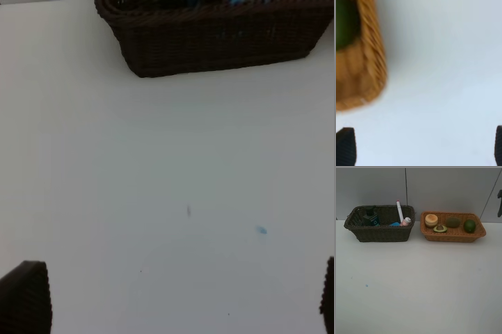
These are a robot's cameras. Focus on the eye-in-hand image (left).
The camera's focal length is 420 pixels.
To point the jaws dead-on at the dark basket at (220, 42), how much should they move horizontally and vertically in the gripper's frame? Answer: Right: 54 millimeters and up: 17 millimeters
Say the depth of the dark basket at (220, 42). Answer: 513 millimeters
